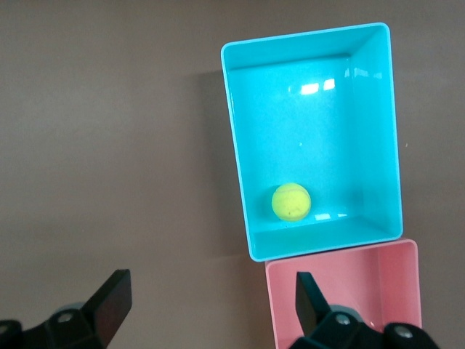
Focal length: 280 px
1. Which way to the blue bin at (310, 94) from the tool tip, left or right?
right
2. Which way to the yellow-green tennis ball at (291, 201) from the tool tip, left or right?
right
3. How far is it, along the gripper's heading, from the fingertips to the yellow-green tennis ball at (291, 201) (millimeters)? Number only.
291
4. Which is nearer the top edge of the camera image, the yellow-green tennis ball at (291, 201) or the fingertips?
the yellow-green tennis ball at (291, 201)
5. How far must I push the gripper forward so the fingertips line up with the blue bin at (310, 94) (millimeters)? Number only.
358
